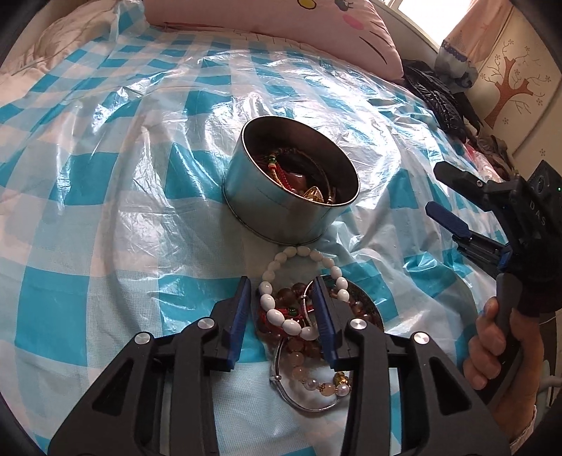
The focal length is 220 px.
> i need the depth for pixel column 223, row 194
6.2 inches
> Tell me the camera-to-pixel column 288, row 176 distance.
7.0 inches
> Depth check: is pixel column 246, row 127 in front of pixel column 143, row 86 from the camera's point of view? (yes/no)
Yes
